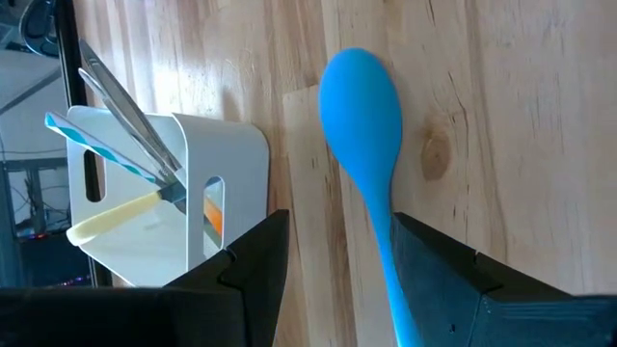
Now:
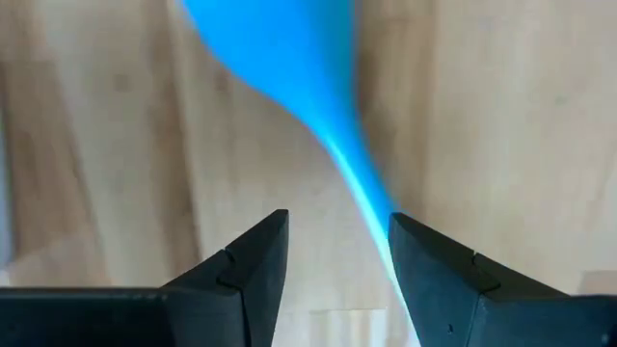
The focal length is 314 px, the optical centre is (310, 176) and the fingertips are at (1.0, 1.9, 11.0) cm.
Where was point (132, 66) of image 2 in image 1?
[318, 153]
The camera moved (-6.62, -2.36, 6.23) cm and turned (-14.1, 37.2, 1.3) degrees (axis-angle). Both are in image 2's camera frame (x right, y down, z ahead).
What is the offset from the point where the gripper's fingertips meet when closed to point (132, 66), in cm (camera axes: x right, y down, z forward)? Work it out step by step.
Match in image 1: (318, 153)
Lens distortion: small
With the camera's turn undone = (318, 153) rotated by (14.1, -37.2, -1.3) degrees = (74, 56)
Parallax in x = 74 - 132 = -58 px
Pixels from centre = 74 - 310 = -236 px
Depth = (focal length * move right - pixels from centre * move ahead) / parallax = (314 * (-6.62) - (-236) * 6.23) / (-58) = (-2078.68 - (-1470.28)) / (-58) = -608.4 / (-58) = 10.5 cm
Right of the camera = (x - centre x) * depth / focal length = (132 - 310) * 10.5 / 314 = -6.0 cm
Down from the camera = (y - centre y) * depth / focal length = (66 - 176) * 10.5 / 314 = -3.7 cm
Offset = (right, down, depth) - fingertips = (-6.0, -3.7, 10.5) - (1.0, 1.9, 11.0) = (-7.0, -5.6, -0.5) cm
Would the fingertips close on that exact spot? no
